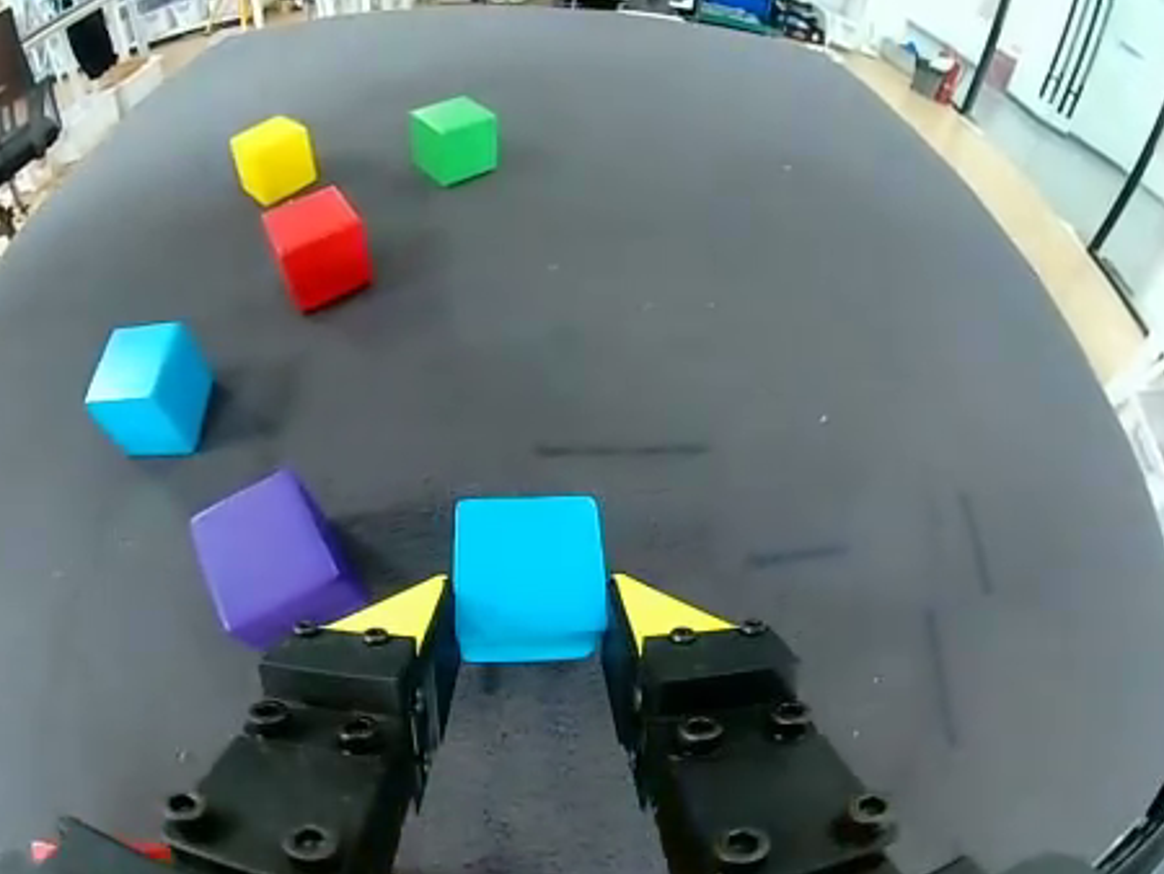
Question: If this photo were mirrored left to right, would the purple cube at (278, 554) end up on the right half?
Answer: Yes.

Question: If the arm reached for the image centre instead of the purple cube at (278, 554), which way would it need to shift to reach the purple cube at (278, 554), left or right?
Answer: Left.

